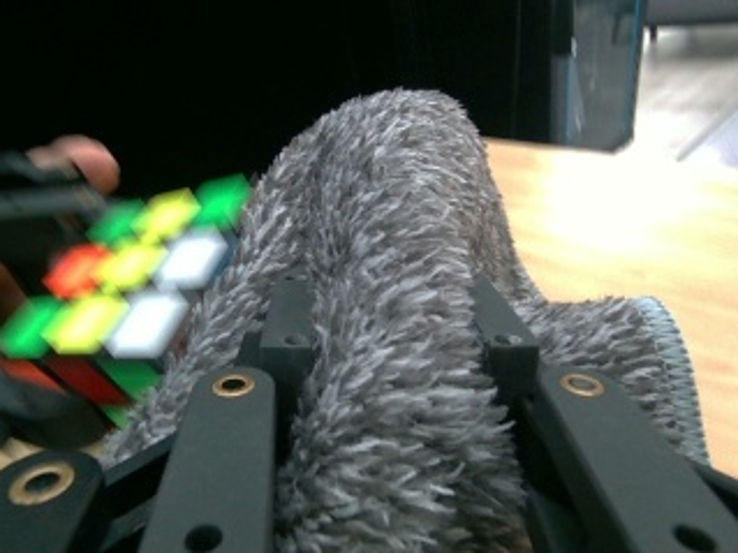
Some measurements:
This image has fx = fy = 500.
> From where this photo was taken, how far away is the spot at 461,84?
141.6cm.
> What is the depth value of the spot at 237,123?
110.5cm.
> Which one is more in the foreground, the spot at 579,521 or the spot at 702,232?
The spot at 579,521.
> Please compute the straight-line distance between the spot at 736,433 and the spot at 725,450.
1.2cm.
